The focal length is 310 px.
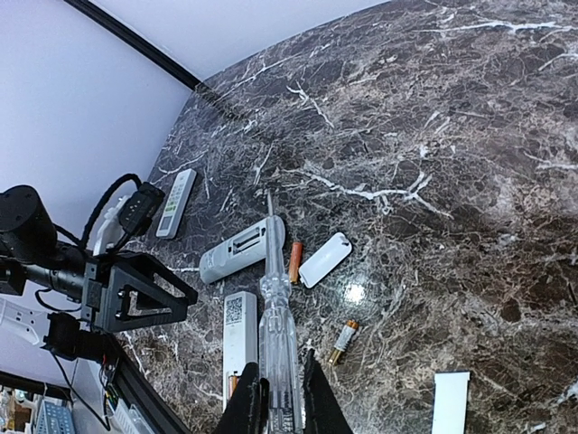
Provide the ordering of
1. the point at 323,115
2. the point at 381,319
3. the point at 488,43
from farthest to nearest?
the point at 323,115
the point at 488,43
the point at 381,319

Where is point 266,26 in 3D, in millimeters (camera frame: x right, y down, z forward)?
(-30, -427, 603)

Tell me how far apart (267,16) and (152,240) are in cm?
53.8

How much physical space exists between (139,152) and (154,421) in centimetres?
68.8

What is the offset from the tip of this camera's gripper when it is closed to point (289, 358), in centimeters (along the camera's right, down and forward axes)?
(0.2, -0.8, -0.4)

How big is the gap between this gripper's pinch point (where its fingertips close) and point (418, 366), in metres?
0.162

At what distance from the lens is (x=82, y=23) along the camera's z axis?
2.074 feet

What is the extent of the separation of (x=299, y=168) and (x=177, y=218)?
0.865ft

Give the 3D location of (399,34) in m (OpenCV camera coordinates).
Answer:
(0.168, -0.257, 0.362)

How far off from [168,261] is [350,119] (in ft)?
1.231

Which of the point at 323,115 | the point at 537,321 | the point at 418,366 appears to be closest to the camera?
the point at 537,321

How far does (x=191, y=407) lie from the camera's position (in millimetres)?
334

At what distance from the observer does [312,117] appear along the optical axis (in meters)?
0.411

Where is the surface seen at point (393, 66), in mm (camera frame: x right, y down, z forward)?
(145, -193, 347)

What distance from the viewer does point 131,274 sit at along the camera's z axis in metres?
0.254

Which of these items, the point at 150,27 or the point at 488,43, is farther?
the point at 150,27

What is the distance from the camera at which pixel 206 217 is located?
0.486 metres

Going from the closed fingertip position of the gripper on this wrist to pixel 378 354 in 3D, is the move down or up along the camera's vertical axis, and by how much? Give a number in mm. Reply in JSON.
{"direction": "down", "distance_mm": 59}

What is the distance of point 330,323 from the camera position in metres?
0.268

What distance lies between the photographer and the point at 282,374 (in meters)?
0.082

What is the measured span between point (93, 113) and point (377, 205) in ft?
2.532

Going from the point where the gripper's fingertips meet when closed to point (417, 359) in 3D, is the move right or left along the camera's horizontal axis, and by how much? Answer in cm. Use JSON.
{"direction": "right", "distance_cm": 10.5}

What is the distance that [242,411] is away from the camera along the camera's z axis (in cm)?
6.5

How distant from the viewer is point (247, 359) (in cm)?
28.9

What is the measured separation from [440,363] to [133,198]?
12.05 inches

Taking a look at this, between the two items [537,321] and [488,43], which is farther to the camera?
[488,43]

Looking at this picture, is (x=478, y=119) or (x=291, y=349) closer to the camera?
(x=291, y=349)
